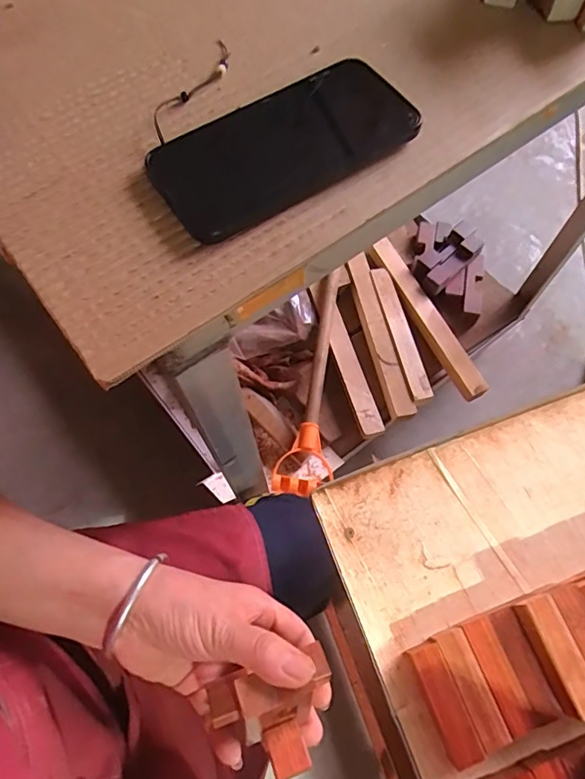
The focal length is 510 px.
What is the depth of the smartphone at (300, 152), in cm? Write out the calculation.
Edge pixels: (168, 205), (403, 95)
Real span across the line of sight ≈ 16.2 cm
Apparent span = √((403 - 168)² + (205 - 95)²) = 259 px
Depth = focal length × real span / apparent span = 510 × 16.2 / 259 = 31.9 cm
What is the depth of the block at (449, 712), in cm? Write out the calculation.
Edge pixels: (422, 644), (470, 766)
Real span across the line of sight ≈ 9.8 cm
Apparent span = √((470 - 422)² + (766 - 644)²) = 131 px
Depth = focal length × real span / apparent span = 510 × 9.8 / 131 = 38.2 cm
